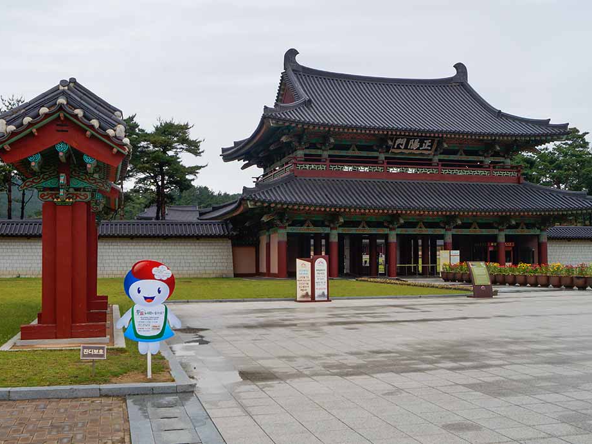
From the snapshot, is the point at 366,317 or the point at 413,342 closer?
the point at 413,342

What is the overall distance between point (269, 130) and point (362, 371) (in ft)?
90.6

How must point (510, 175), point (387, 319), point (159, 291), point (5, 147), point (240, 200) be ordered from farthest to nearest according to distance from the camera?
point (510, 175) → point (240, 200) → point (387, 319) → point (5, 147) → point (159, 291)

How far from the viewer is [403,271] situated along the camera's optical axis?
37.8 metres

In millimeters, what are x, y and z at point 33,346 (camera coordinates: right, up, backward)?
(-4492, -2136, -10152)

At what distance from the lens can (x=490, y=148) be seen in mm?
38299

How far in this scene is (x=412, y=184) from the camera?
119 feet

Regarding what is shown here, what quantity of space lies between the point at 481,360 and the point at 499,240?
95.1 ft

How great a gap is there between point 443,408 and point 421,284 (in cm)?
2038

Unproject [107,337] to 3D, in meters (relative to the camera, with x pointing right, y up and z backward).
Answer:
(-3.55, -2.16, -11.13)

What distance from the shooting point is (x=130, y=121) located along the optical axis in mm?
52182

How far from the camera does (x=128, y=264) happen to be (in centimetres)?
3622

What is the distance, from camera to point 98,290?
2369 centimetres

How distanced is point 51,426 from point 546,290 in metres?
23.5

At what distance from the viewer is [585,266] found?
87.8 feet

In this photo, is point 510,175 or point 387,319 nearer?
point 387,319

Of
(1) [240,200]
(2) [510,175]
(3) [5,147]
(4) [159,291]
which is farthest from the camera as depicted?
(2) [510,175]

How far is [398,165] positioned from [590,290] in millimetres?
14065

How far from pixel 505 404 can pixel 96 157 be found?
785cm

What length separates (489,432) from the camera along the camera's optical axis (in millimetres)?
5774

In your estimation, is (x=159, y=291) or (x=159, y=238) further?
(x=159, y=238)

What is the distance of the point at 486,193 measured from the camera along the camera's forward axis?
36.7 meters

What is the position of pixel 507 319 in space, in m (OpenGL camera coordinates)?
(5.47, -2.51, -15.24)
